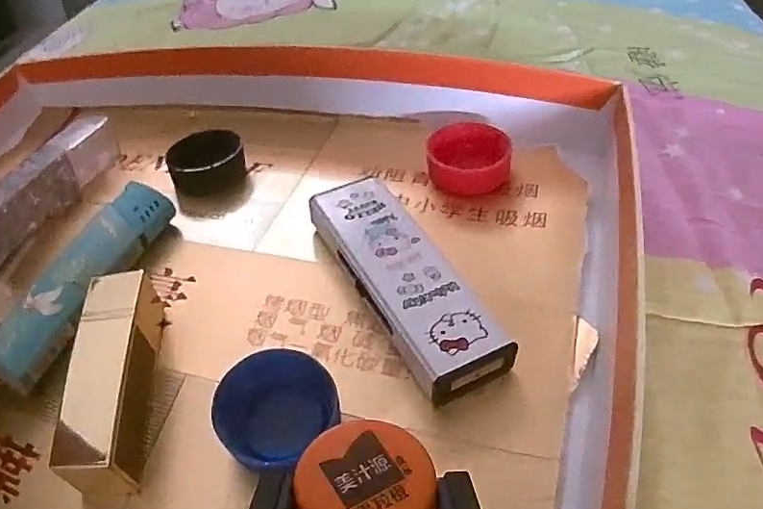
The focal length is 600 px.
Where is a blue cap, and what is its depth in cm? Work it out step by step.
Position in the image: (275, 406)
Endpoints: (229, 453), (317, 361)
Size in pixels = √((317 − 229)² + (453 − 361)²) = 127 px
Physical size ≈ 3.0 cm
Depth = focal length × physical size / size in pixels = 600 × 3.0 / 127 = 14.2 cm
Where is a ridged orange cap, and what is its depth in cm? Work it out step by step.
Position in the image: (365, 494)
Endpoints: (294, 495), (434, 495)
Size in pixels = 434 − 294 = 140 px
Physical size ≈ 2.8 cm
Depth = focal length × physical size / size in pixels = 600 × 2.8 / 140 = 12.0 cm
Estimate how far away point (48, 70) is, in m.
0.26
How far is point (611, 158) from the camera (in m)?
0.18
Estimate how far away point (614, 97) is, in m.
0.19
